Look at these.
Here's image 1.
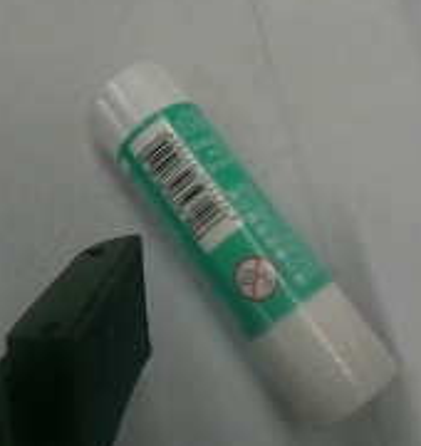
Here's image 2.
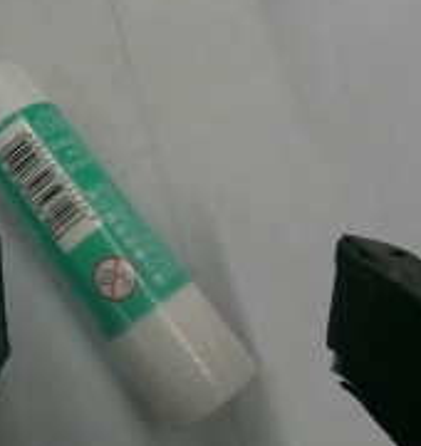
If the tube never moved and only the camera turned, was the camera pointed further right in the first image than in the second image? no
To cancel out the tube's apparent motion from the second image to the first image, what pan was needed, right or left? right
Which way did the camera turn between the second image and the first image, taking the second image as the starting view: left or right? left
